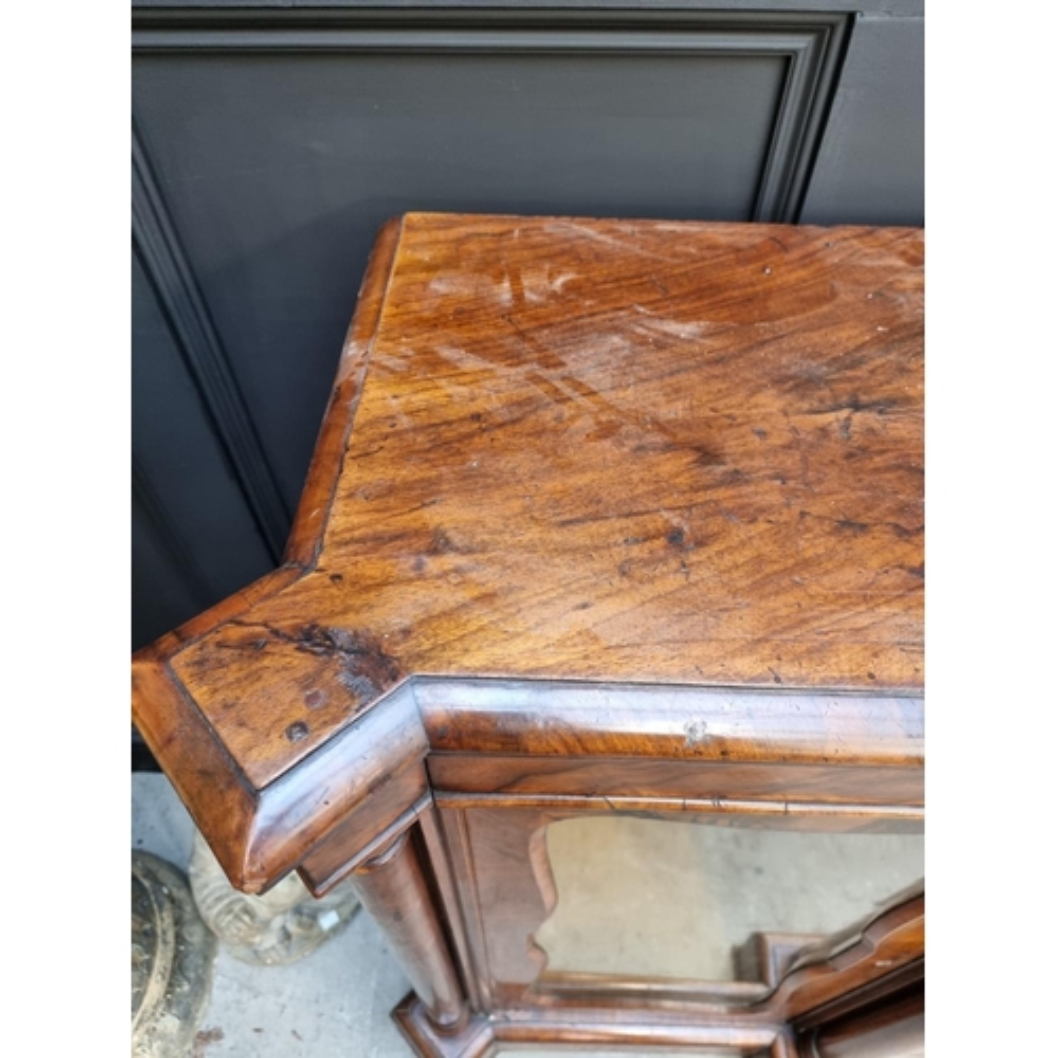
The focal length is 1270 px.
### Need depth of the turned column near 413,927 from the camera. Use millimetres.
1268

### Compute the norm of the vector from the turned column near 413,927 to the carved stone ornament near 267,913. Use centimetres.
57.5

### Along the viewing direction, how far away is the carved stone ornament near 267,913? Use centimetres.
176.8

